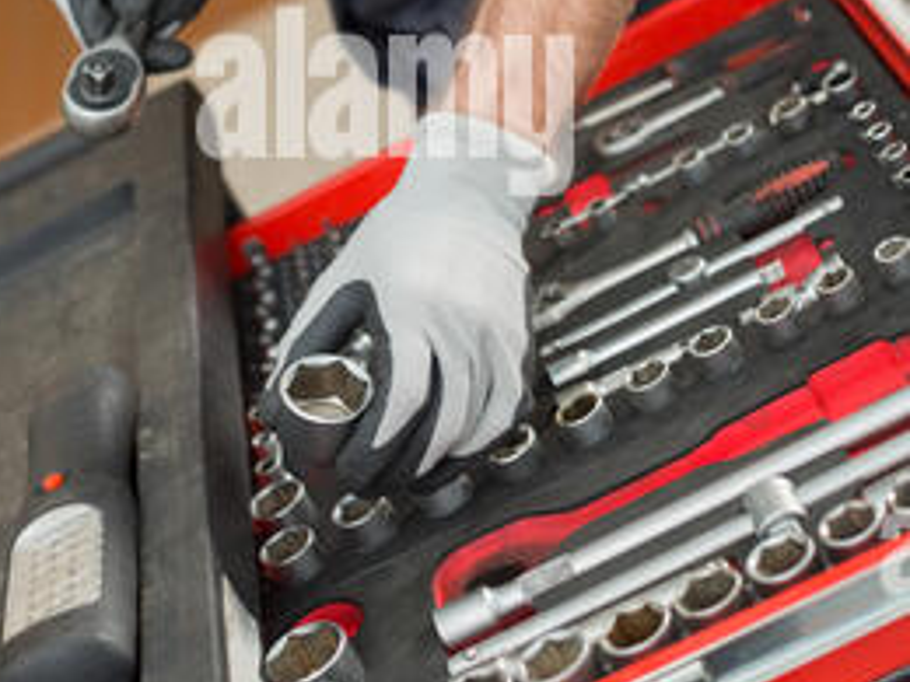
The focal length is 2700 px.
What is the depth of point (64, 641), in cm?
113.1
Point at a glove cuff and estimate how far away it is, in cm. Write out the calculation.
Location: (491, 159)
Edges: (418, 127), (561, 190)
Apparent size = √((561 - 418)² + (190 - 127)²) = 156 px
True size ≈ 7.7 cm
Distance = focal length × true size / apparent size = 2700 × 7.7 / 156 = 133.3 cm
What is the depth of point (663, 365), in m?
1.228
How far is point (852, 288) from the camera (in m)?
1.213
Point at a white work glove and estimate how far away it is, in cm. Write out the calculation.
Location: (432, 306)
Edges: (365, 487), (488, 124)
Apparent size = √((488 - 365)² + (487 - 124)²) = 383 px
True size ≈ 17.6 cm
Distance = focal length × true size / apparent size = 2700 × 17.6 / 383 = 124.1 cm
